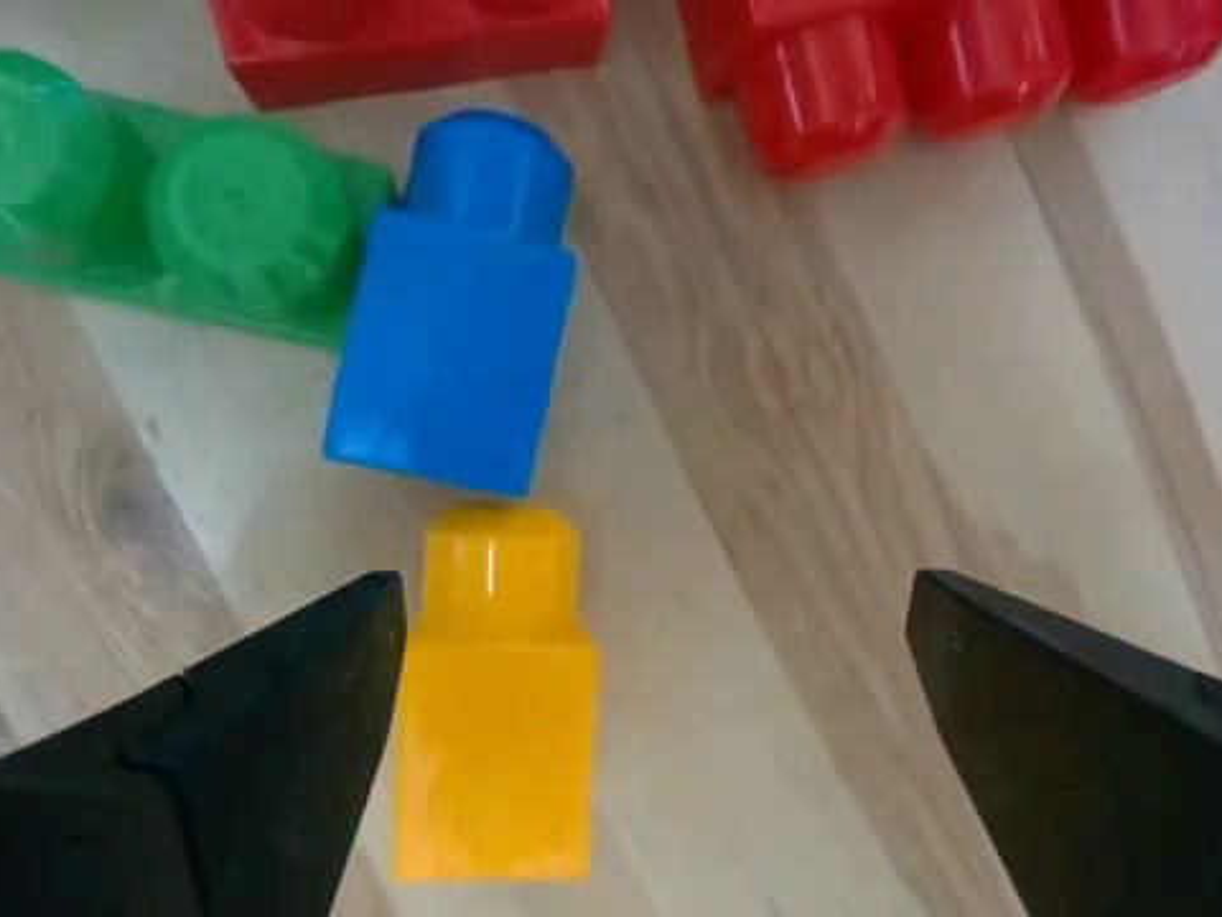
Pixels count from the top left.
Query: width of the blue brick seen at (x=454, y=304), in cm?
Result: 3.0 cm
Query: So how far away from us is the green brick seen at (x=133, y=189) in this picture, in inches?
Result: I'd say 4.6 in.
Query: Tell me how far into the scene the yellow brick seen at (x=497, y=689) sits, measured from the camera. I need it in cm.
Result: The camera is 12.5 cm from the yellow brick seen at (x=497, y=689).
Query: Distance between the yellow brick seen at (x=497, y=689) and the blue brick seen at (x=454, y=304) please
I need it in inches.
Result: Just about 2.3 in.
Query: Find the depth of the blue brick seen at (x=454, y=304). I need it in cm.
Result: It's roughly 12.0 cm from the lens.
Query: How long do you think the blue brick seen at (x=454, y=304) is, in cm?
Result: Estimated 5.7 cm.
